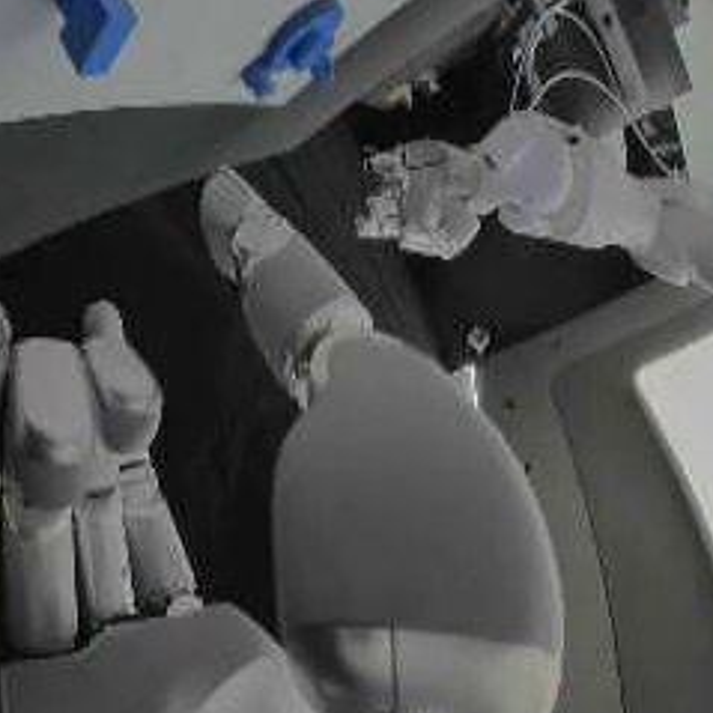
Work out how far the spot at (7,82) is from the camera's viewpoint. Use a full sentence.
From the lens, the spot at (7,82) is about 9.2 cm away.
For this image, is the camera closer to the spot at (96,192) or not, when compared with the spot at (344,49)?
Yes.
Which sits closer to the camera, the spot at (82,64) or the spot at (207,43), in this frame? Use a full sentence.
Comparing how far the spot at (82,64) and the spot at (207,43) are from the camera, the nearer is the spot at (82,64).
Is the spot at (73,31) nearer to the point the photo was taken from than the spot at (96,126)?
Yes.
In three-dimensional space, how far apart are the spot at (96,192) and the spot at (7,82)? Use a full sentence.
The Euclidean distance from the spot at (96,192) to the spot at (7,82) measures 19.6 cm.
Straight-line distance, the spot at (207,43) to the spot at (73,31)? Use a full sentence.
The distance of the spot at (207,43) from the spot at (73,31) is about 11.8 cm.
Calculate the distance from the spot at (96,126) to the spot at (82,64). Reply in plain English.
Straight-line distance, the spot at (96,126) to the spot at (82,64): 12.0 cm.
